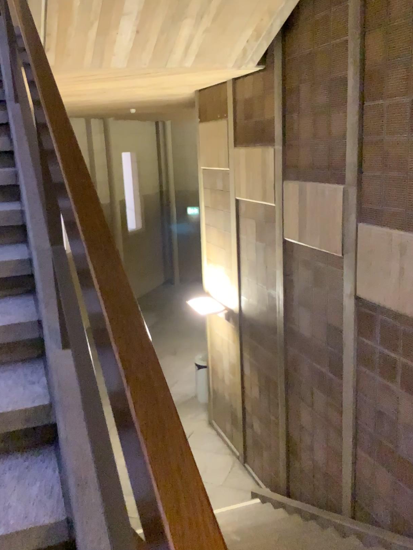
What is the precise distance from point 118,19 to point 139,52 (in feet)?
1.72

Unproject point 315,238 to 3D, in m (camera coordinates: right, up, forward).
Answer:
(0.97, 0.33, 4.88)

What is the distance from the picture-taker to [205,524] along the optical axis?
0.45 m

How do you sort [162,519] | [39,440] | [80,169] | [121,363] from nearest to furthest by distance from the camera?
1. [162,519]
2. [121,363]
3. [80,169]
4. [39,440]

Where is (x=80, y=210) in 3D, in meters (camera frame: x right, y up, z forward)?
(-0.20, 0.10, 0.86)

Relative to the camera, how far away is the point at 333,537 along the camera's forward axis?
464 centimetres

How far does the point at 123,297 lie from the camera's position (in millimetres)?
699

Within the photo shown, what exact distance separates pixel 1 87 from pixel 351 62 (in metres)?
2.49

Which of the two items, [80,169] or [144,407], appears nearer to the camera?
[144,407]

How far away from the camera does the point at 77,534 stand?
1.27 m

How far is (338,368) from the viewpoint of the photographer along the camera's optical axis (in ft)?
16.0

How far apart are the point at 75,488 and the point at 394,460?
350 centimetres

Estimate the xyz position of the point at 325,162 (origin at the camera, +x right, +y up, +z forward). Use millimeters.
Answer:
(1004, 953, 4600)

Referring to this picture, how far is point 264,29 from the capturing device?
478cm

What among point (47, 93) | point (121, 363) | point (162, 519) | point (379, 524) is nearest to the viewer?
point (162, 519)

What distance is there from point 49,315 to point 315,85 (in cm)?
368

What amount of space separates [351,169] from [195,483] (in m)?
4.07

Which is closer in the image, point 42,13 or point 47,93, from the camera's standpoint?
point 47,93

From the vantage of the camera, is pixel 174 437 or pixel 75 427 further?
pixel 75 427

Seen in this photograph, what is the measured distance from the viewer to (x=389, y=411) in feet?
13.9

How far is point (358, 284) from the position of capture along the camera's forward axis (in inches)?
173

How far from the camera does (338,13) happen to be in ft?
13.8

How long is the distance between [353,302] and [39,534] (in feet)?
11.7
